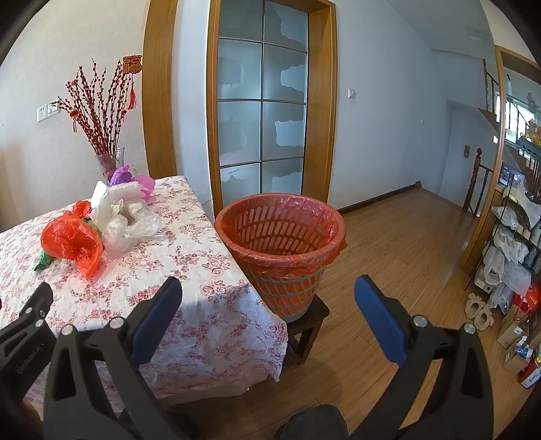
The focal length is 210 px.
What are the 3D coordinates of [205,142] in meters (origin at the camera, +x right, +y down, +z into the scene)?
(-0.366, -0.456, 1.106)

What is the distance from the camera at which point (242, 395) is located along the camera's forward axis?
0.653 m

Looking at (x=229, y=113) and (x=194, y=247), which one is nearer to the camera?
(x=194, y=247)

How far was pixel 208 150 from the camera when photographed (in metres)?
1.129

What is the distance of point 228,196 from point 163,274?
4.747 feet

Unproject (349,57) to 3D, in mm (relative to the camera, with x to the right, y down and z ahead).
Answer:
(702, -1429, 1298)

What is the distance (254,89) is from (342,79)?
759mm

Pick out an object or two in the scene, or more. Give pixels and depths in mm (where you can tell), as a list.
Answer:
- glass-paned door [264, 112]
- red bag [73, 242]
- red liner [281, 247]: 633 mm

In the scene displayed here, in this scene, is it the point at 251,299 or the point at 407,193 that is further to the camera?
the point at 407,193

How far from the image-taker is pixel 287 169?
1870mm

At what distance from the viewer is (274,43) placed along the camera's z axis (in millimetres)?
1221

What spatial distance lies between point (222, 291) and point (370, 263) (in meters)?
1.457

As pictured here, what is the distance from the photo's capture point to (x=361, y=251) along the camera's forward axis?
1560 mm

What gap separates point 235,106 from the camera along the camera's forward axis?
1.365 m

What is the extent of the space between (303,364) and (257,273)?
2.429ft

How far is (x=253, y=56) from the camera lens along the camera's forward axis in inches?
47.88

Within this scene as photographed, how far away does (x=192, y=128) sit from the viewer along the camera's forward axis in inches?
40.39

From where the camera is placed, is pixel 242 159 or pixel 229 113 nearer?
pixel 229 113
